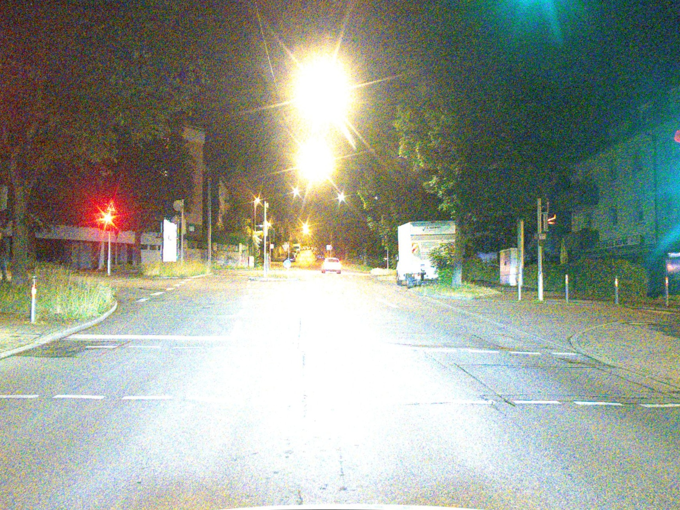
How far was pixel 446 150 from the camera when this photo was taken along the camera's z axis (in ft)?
99.5

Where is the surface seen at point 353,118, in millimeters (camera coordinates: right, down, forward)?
(864, -8397, 44202)

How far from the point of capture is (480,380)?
28.6ft

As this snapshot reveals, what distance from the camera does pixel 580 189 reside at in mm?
44290

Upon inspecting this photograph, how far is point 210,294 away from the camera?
2500 cm

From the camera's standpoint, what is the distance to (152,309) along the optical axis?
1867cm

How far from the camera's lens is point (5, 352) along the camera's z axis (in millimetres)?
10136

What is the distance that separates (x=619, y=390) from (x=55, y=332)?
9442mm

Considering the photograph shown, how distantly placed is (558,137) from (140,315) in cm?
1805

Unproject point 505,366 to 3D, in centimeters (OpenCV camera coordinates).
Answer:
(237, 152, 991)

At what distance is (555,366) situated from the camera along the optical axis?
32.8 ft

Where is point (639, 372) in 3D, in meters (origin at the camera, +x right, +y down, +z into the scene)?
(4.13, 1.55, 9.58)

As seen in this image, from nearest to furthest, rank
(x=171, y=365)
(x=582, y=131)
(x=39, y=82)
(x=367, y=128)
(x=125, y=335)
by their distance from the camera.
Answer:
(x=171, y=365) < (x=125, y=335) < (x=39, y=82) < (x=582, y=131) < (x=367, y=128)

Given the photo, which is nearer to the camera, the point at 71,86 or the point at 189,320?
the point at 189,320

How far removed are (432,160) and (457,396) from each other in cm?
2031

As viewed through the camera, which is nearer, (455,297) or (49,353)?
(49,353)

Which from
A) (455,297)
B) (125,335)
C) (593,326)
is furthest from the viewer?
(455,297)

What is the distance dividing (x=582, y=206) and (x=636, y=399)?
4096 centimetres

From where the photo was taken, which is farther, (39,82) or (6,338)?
(39,82)

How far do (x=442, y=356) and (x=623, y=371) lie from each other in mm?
2577

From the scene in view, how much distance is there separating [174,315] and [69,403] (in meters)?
9.94

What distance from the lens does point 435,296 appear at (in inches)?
1034

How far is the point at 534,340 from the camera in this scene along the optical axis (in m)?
13.3
